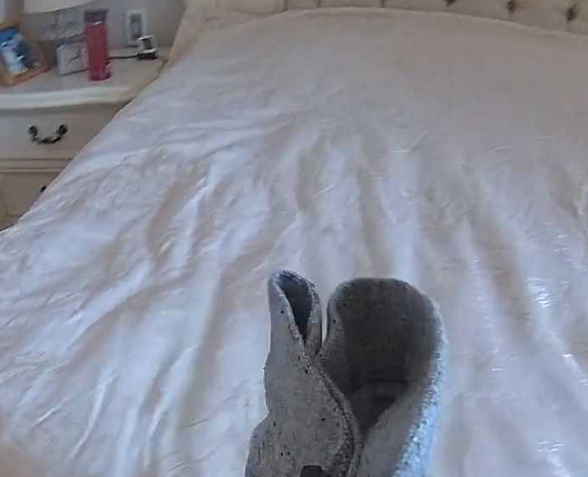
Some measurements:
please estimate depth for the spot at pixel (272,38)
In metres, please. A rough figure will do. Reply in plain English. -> In camera coordinates, the spot at pixel (272,38) has a depth of 1.46 metres.
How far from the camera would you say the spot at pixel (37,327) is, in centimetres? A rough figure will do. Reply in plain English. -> The distance from the camera to the spot at pixel (37,327) is 62 centimetres.
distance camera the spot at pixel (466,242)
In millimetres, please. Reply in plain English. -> Relative to the camera, the spot at pixel (466,242) sits at a depth of 761 millimetres.
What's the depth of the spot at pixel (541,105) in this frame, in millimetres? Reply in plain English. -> The spot at pixel (541,105) lies at roughly 1151 millimetres from the camera.
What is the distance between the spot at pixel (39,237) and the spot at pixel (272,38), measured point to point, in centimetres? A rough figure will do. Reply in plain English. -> The spot at pixel (39,237) and the spot at pixel (272,38) sit about 85 centimetres from each other.
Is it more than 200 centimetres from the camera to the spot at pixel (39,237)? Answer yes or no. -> No.
